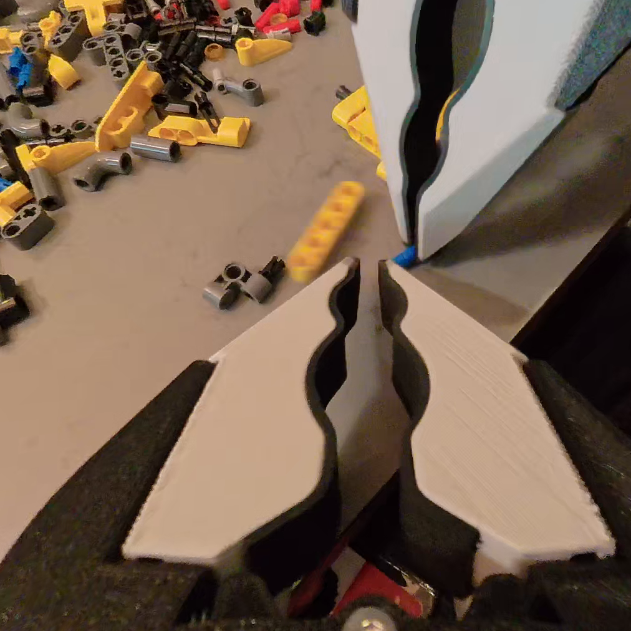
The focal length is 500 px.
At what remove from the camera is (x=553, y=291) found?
15.3 centimetres

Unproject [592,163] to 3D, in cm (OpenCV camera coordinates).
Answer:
(10.2, -5.5, 17.1)

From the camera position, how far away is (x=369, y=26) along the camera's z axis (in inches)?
4.96

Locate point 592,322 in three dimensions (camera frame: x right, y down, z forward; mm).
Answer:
(146, 3, 244)

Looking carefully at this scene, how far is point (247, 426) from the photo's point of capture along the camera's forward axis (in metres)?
0.084

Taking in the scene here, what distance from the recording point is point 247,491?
73 millimetres

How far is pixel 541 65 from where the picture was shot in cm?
9.9

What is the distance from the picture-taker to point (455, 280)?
159 mm

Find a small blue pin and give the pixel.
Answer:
(405, 255)

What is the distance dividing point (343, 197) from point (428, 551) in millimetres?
128

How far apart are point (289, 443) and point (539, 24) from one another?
3.69 inches

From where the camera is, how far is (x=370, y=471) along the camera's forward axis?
138mm

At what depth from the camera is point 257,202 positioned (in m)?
0.185
